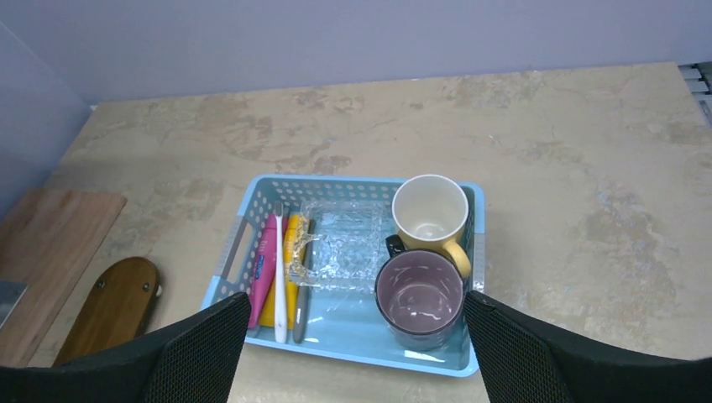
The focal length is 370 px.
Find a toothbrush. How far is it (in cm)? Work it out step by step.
Position in the image: (280, 297)
Opposite edges: (280, 202), (280, 342)
Span in pixels = 342 − 202 = 140 px
Actual span ≈ 17.6 cm
Distance = focal length × actual span ÷ span in pixels = 370 × 17.6 ÷ 140 = 46.5 cm
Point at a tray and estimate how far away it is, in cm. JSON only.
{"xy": [349, 336], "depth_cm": 43.6}
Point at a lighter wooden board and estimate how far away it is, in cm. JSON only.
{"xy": [58, 222], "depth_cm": 61.2}
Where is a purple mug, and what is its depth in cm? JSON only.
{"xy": [419, 291], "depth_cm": 44.1}
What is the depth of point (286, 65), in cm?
66.8
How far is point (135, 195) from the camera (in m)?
0.631
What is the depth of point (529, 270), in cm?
43.9
